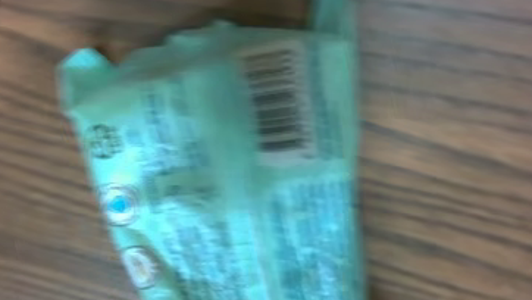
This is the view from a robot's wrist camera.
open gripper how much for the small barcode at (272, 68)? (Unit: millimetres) approx. 13 millimetres
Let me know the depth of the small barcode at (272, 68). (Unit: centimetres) approx. 11.1 centimetres
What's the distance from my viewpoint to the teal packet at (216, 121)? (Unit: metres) approx. 0.116 metres
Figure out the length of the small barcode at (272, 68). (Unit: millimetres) approx. 24 millimetres
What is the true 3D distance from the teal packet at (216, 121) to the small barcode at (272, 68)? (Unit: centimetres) approx. 1.8 centimetres
